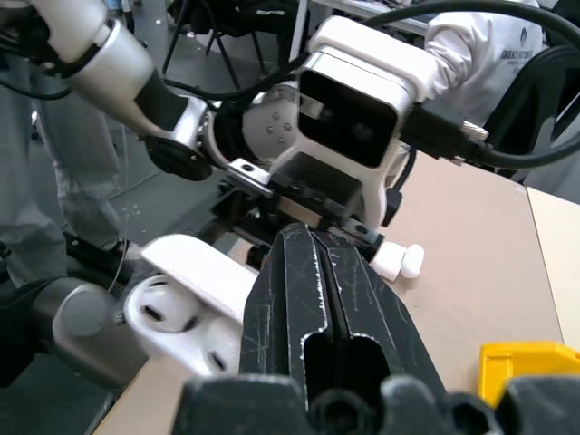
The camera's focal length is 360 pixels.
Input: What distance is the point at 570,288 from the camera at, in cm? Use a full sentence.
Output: The point at 570,288 sits 45.0 centimetres from the camera.
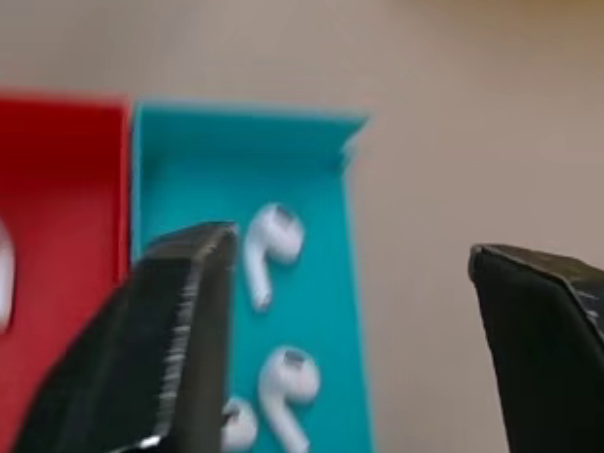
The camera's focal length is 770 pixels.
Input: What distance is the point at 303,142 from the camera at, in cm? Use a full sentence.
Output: The point at 303,142 sits 24.4 centimetres from the camera.
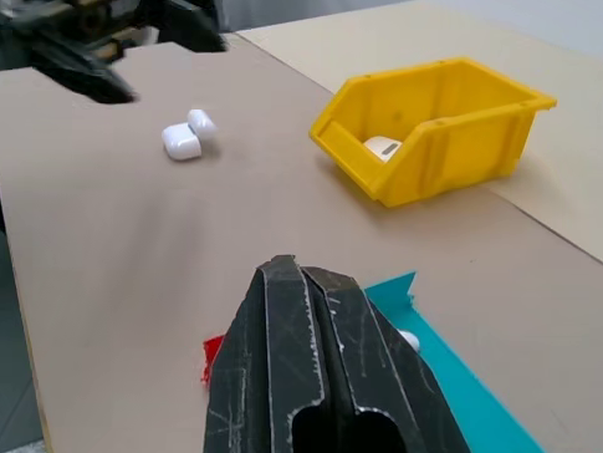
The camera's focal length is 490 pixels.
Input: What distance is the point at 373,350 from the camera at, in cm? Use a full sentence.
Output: The point at 373,350 sits 6.6 centimetres from the camera.
